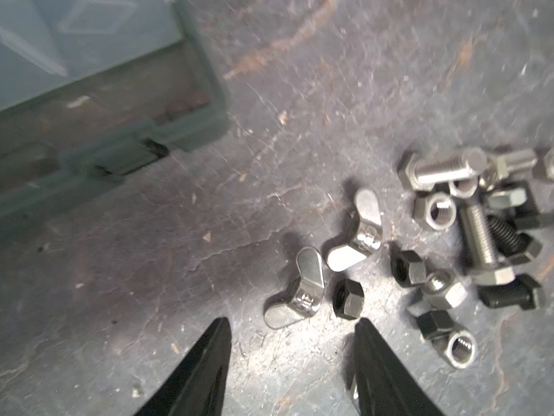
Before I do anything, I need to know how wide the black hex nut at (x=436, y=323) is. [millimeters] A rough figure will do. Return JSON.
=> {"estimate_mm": 21}
